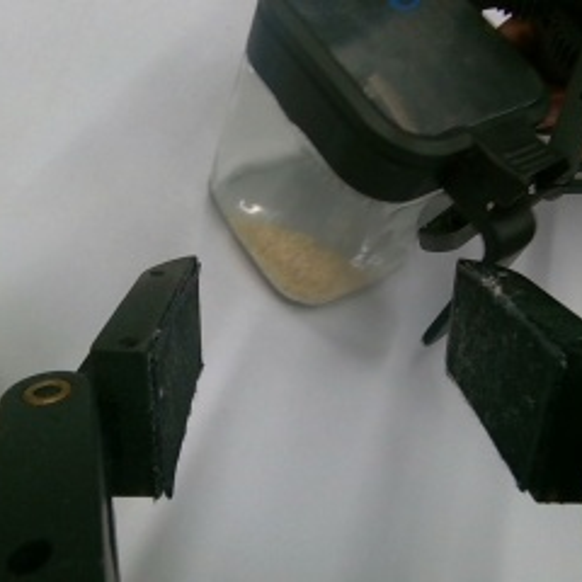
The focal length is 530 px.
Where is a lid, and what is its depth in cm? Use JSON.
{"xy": [394, 76], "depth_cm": 14.0}
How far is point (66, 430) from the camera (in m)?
0.06
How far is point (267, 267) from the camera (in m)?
0.20
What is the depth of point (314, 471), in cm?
17.1
